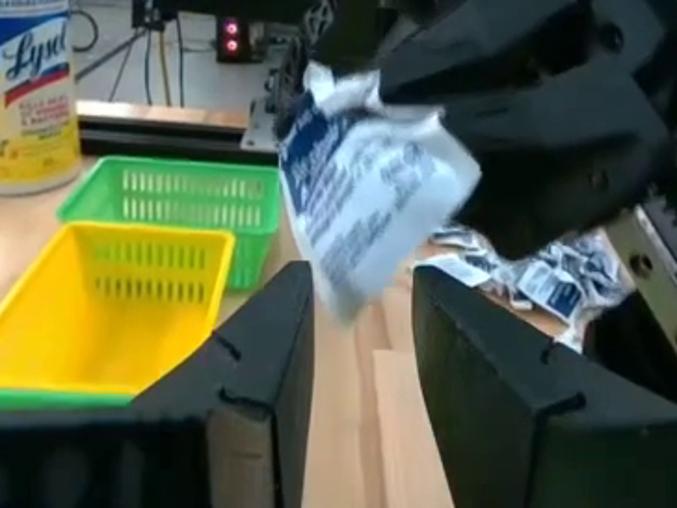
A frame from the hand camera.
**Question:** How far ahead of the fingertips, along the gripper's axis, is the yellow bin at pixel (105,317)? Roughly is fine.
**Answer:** 10 inches

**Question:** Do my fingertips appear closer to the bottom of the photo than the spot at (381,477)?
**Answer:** No

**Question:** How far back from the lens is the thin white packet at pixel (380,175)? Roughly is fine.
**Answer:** 5 inches

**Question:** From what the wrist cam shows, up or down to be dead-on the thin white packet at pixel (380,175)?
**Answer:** Up

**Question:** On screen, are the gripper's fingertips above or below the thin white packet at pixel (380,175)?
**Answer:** Below

